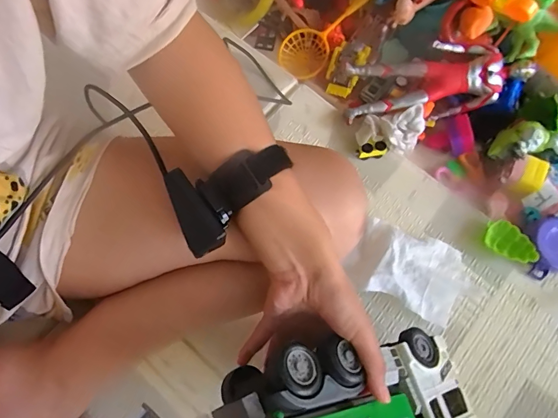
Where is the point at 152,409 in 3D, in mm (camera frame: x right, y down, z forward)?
(-142, 224, 412)

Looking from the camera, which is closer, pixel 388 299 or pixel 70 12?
pixel 70 12

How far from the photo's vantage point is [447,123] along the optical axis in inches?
22.48

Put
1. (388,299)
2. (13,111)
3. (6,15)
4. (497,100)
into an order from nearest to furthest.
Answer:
(6,15), (13,111), (388,299), (497,100)

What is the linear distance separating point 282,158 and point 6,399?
361mm

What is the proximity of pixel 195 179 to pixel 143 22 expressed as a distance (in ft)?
0.393

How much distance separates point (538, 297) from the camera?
48.8 centimetres

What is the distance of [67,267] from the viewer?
1.164 ft

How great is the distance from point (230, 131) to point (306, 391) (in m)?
0.197

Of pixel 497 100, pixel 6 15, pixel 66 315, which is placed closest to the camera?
pixel 6 15

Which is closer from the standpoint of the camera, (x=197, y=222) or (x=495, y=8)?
(x=197, y=222)

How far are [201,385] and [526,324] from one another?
1.302 feet

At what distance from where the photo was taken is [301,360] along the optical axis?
28.6 cm

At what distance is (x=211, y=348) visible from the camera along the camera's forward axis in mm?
439

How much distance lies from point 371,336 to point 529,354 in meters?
0.295

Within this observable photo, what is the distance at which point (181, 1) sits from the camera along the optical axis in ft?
0.837

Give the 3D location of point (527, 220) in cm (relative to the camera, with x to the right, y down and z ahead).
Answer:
(32.8, 1.5, 52.6)

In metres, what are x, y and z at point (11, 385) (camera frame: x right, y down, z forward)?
(-0.269, 0.178, 0.360)

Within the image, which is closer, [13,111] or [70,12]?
[70,12]

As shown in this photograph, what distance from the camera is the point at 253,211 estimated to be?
0.293m

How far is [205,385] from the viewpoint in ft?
1.408

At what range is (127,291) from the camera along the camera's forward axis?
37.3cm

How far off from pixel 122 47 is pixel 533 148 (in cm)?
50.9
